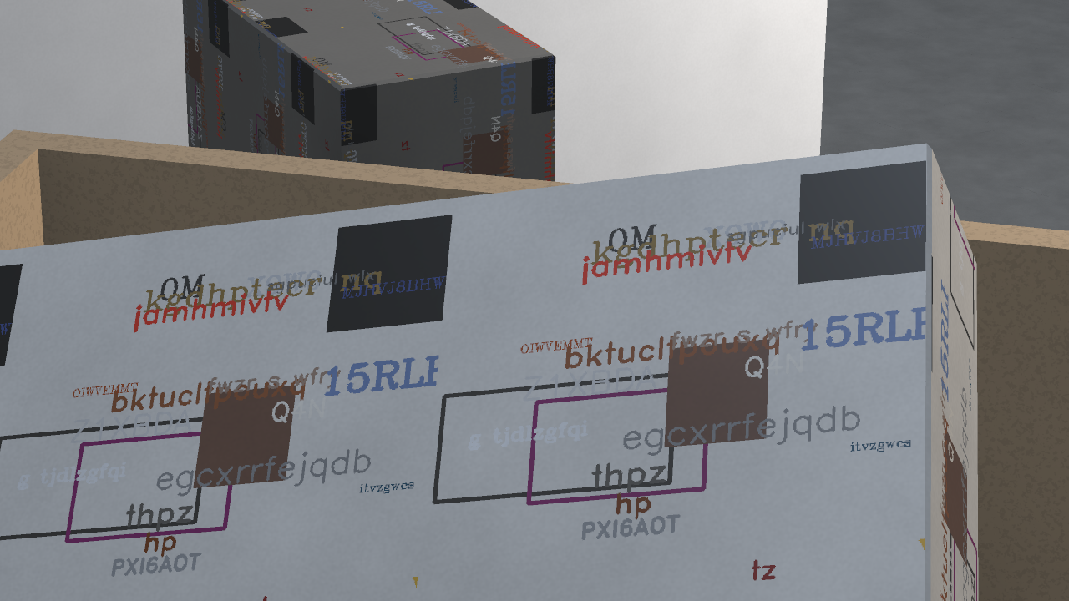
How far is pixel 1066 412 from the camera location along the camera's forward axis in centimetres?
66.0

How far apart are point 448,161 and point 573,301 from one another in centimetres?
21.4

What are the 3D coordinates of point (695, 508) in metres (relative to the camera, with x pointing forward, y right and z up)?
(0.494, 0.027, -0.034)

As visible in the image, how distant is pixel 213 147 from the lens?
31.40 inches

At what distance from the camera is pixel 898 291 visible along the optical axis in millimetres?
502

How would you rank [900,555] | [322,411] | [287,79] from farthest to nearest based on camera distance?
[287,79], [322,411], [900,555]

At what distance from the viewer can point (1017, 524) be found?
2.209 feet

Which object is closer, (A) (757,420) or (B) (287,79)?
(A) (757,420)

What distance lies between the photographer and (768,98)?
3.355 feet

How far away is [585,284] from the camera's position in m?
0.523

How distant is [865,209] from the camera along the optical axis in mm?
512

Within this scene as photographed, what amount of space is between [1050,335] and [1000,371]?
0.014 m

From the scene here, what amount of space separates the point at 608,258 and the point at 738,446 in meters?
0.046

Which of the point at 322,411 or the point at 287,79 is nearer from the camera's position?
the point at 322,411

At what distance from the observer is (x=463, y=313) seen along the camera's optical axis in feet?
1.732

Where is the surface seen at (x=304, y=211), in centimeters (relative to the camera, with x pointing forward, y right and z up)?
(68.6, -5.3, 2.0)

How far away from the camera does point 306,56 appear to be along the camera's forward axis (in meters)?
0.731

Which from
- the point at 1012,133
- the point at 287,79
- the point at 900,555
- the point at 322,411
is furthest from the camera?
the point at 1012,133

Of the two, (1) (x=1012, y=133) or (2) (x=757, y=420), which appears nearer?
(2) (x=757, y=420)

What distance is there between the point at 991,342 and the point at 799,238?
156mm

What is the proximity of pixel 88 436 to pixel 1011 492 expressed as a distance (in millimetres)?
229

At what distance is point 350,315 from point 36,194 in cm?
18.5

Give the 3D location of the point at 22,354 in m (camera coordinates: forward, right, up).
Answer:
(0.555, -0.095, -0.010)
